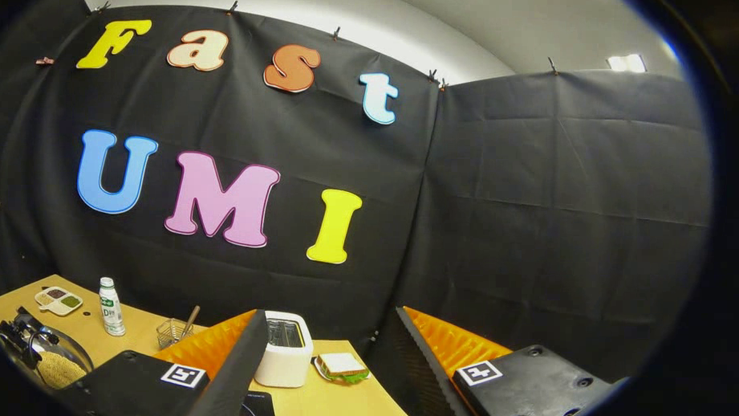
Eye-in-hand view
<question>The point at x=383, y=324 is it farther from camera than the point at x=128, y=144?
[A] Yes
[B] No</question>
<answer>A</answer>
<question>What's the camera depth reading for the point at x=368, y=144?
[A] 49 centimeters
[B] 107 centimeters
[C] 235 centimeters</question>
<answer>B</answer>
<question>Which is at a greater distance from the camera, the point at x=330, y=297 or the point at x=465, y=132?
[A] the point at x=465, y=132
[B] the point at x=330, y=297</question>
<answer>A</answer>
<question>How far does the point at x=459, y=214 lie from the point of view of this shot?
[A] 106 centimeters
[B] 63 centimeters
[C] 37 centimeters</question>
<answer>A</answer>
